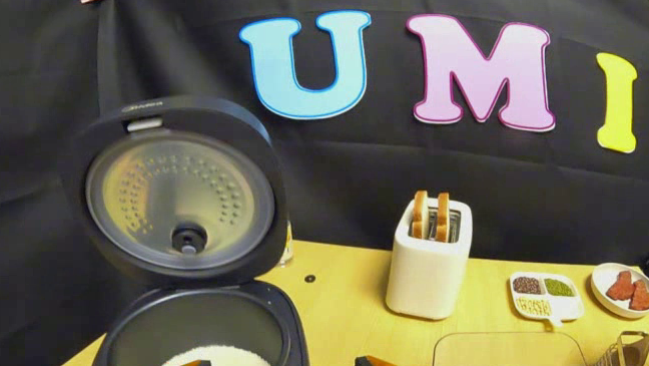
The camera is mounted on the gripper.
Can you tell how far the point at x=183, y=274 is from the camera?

0.349 meters from the camera.

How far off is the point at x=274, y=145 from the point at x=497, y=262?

Looks like 0.640 meters.

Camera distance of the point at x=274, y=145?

Estimated at 0.813 meters.

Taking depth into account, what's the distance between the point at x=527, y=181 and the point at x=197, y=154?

Estimated: 0.723 meters.

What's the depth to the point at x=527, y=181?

Looks like 0.667 meters.

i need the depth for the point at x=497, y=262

It's roughly 0.658 meters from the lens.

